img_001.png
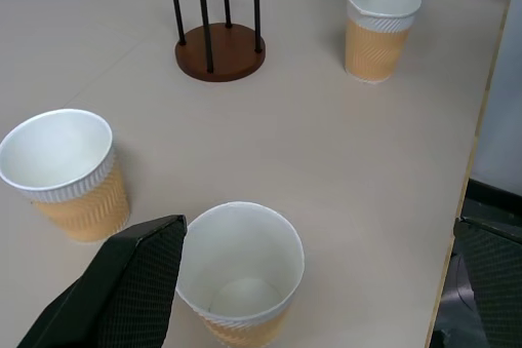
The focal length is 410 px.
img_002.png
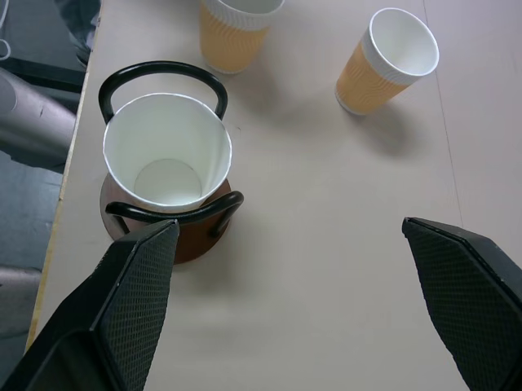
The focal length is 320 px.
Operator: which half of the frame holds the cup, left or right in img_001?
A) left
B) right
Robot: A)
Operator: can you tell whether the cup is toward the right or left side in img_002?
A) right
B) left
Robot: A)
